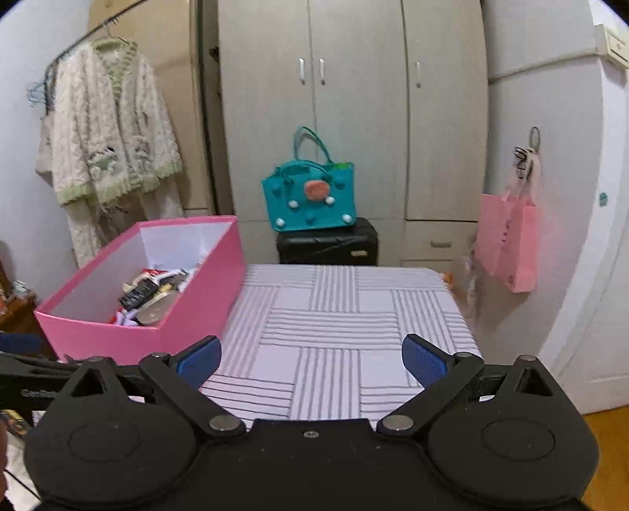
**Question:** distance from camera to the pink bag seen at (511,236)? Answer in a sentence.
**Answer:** The camera depth at the pink bag seen at (511,236) is 744 millimetres.

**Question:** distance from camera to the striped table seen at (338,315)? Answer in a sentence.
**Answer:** The camera depth at the striped table seen at (338,315) is 418 millimetres.

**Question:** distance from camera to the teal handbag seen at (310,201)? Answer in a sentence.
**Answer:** The camera depth at the teal handbag seen at (310,201) is 972 millimetres.

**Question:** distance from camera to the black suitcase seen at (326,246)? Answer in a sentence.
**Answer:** The camera depth at the black suitcase seen at (326,246) is 995 millimetres.

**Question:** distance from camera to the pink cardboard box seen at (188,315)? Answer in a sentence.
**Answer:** The camera depth at the pink cardboard box seen at (188,315) is 284 millimetres.

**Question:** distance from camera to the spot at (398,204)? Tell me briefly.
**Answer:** The camera depth at the spot at (398,204) is 1136 millimetres.

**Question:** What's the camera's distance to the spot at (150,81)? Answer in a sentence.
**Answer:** Along the camera's viewing axis, the spot at (150,81) is 887 millimetres out.

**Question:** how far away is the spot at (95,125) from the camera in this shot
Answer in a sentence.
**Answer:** The camera's distance to the spot at (95,125) comes out to 732 millimetres.

